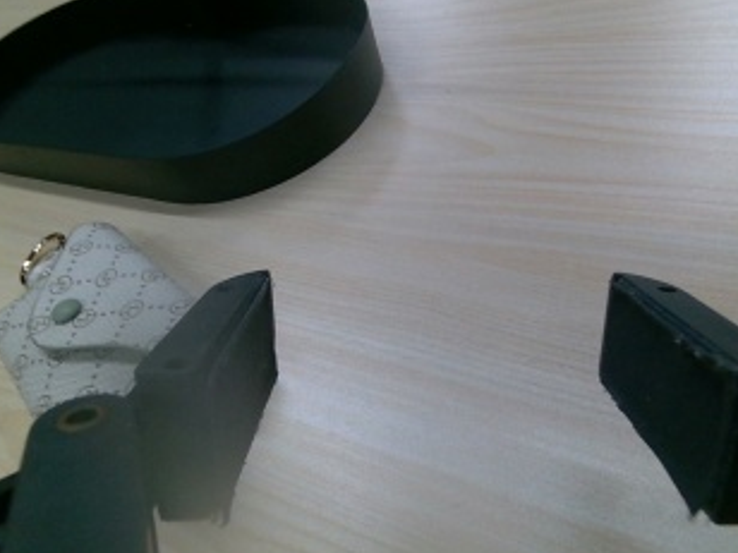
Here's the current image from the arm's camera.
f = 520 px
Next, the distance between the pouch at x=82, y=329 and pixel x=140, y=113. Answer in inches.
7.0 inches
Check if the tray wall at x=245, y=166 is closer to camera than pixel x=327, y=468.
no
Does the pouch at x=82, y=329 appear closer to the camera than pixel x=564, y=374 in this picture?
no
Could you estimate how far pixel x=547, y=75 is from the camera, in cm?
23.5 centimeters
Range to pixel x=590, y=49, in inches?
9.3 inches
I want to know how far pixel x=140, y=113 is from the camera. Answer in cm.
31.3 centimeters
